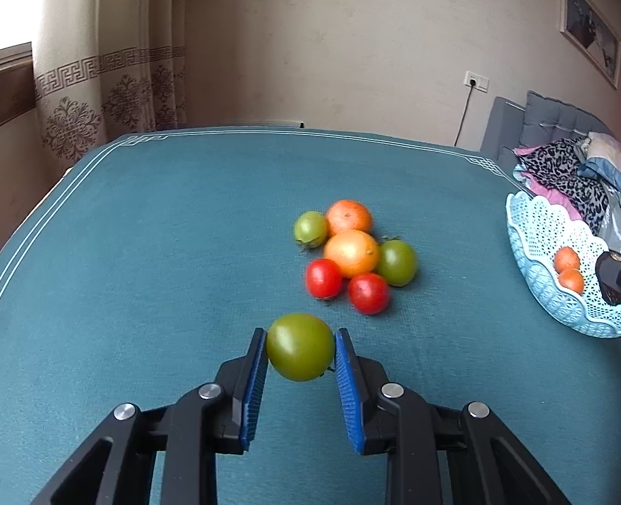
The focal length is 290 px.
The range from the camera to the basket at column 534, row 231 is 11 inches.
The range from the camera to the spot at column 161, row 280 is 7 inches.
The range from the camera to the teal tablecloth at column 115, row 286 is 7 inches.
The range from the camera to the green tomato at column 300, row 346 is 4 inches.
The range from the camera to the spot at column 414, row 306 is 8 inches.
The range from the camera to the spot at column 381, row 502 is 4 inches.
